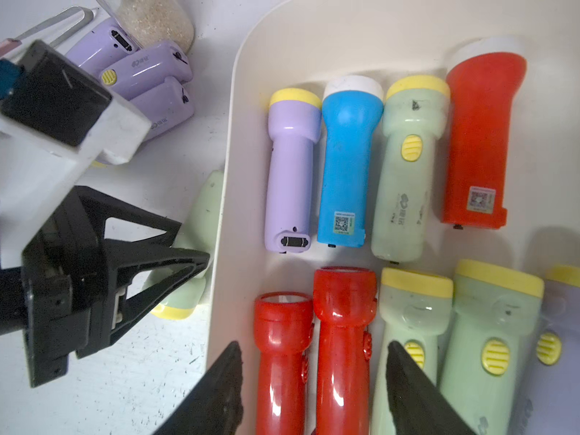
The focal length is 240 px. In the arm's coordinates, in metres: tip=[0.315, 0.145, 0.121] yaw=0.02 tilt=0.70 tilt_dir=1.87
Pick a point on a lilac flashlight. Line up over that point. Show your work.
Lilac flashlight: pixel (295, 104)
Going straight down, the gripper lands at: (339, 320)
Offset right in the picture ~ -0.031 m
Offset up in the picture ~ 0.147 m
Picture right, in the arm's axes = (cos(yaw), sin(yaw)) = (cos(0.02), sin(0.02)) = (1.000, 0.020)
Picture up, in the arm's axes = (-sin(yaw), cos(yaw)) = (-0.020, 1.000)
Move = offset right * picture right + offset up * picture up = -0.031 * (1.000, 0.020) + 0.147 * (-0.020, 1.000) = (-0.034, 0.146) m
Target = tip + move = (0.315, 0.145) + (-0.034, 0.146) = (0.281, 0.291) m
Length of the move = sqrt((-0.034)**2 + 0.146**2) = 0.150 m
Already lined up (within 0.02 m)? 0.150 >= 0.02, so no
